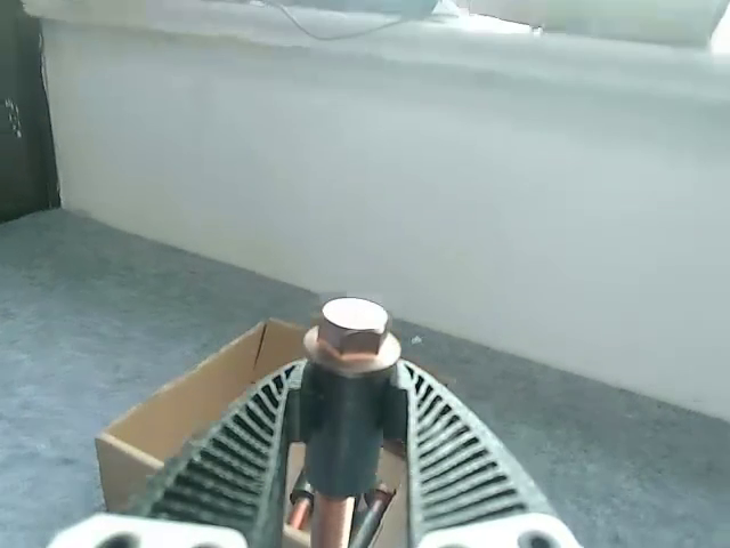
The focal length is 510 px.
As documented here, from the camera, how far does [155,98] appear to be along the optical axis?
0.589 metres

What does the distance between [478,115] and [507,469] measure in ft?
1.292

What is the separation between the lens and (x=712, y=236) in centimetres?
39.2

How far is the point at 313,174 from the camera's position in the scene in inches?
20.85

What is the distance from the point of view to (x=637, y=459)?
1.223 ft

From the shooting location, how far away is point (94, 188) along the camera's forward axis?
2.249 ft

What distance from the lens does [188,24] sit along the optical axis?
50.8 centimetres

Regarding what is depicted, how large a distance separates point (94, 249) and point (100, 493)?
402 millimetres

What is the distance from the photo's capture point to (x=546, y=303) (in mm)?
465

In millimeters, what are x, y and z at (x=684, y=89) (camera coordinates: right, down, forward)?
(208, -125, 349)

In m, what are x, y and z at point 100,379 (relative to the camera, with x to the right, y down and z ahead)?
(-0.212, 0.080, 0.395)

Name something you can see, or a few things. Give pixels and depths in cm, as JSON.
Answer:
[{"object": "copper-coloured bolt", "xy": [353, 327], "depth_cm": 10.7}, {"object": "pale wall", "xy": [479, 182], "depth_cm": 45.7}, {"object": "dark sleeve", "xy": [341, 427], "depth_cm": 11.5}]

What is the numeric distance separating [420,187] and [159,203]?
34.9cm

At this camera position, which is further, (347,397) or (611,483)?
(611,483)

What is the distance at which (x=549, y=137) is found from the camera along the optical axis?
16.53 inches

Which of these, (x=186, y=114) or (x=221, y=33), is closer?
(x=221, y=33)

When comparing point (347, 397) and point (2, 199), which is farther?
point (2, 199)

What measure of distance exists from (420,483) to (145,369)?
1.251ft
